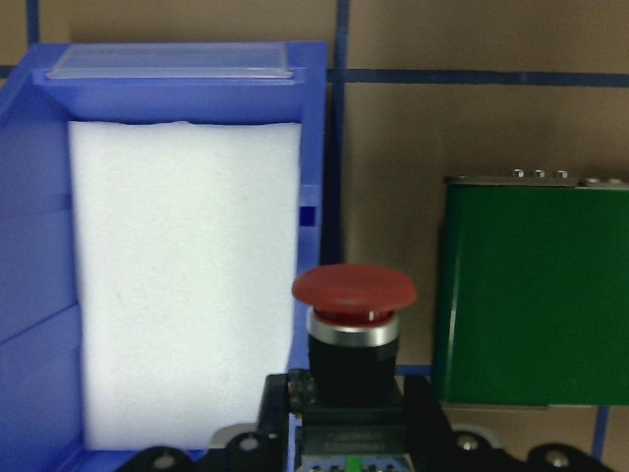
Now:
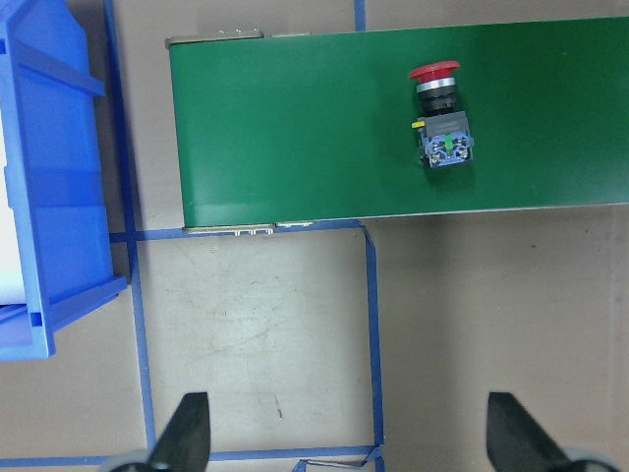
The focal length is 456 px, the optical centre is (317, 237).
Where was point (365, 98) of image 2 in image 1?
out of view
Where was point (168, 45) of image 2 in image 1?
[453, 184]
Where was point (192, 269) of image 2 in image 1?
hidden
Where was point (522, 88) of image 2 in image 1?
out of view
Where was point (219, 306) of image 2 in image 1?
hidden
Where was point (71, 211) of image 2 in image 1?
hidden
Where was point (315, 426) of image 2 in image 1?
out of view
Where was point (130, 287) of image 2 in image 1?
hidden
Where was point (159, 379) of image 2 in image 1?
out of view
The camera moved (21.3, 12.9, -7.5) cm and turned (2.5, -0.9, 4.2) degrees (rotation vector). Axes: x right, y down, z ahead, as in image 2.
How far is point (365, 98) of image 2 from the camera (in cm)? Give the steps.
Match in image 1: out of view, so can't triangulate
Depth ~ 37.5 cm
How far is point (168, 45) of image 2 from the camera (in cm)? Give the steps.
Match in image 1: (453, 184)
Lens distortion: small
Corrected for the turn = (453, 184) rotated by (-2.5, 0.9, -4.2) degrees = (457, 194)
Shift in x = 457 - 168 = 289 px
Pixels from centre = 457 - 317 = 140 px
Depth = (focal length * move right - pixels from centre * move ahead) / shift = (456 * 21.3 - 140 * (-7.5)) / 289 = (9712.8 - (-1050)) / 289 = 10762.8 / 289 = 37.2 cm
